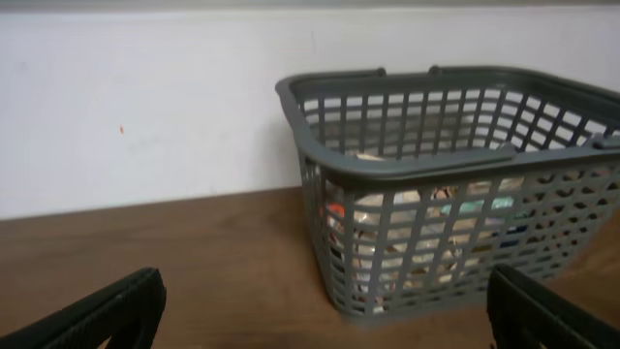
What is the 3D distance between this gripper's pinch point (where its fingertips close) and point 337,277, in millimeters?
290

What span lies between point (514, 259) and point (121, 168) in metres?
0.680

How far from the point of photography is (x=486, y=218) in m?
0.316

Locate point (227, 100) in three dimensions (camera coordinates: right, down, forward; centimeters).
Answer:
(-16.0, -14.1, 59.4)

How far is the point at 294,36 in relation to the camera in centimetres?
56.1

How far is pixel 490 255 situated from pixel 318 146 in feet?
0.835

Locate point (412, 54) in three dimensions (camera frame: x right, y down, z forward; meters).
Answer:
(0.200, -0.240, 0.624)

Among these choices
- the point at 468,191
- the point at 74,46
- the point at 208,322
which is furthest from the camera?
the point at 74,46

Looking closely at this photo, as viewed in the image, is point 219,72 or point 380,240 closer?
point 380,240

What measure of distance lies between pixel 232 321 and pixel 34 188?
0.497 meters

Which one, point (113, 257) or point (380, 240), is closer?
point (380, 240)

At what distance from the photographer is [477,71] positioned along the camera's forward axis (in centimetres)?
52.8

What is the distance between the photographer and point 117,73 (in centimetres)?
53.3

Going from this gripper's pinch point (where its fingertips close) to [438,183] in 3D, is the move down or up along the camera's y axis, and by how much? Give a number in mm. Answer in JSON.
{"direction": "up", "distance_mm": 27}

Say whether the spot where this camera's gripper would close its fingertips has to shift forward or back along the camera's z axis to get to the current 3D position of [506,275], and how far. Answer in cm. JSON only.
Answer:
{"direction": "back", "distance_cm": 1.8}

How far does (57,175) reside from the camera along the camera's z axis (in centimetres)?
60.2

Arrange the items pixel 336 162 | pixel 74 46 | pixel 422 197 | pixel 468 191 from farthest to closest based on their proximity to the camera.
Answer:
pixel 74 46
pixel 468 191
pixel 422 197
pixel 336 162

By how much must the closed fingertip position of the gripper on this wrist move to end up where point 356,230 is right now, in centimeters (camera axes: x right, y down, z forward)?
(4.3, 1.8, 20.3)

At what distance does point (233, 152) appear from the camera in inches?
25.65

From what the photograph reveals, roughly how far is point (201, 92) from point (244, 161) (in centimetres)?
16.3

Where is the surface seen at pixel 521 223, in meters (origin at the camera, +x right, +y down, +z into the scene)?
(0.227, 0.052, 0.338)

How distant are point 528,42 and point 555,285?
0.501m

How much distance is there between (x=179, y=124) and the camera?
59.8cm

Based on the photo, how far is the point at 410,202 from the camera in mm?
280

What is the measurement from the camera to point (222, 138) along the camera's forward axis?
2.068 feet

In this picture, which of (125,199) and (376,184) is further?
(125,199)

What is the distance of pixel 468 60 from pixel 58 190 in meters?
0.875
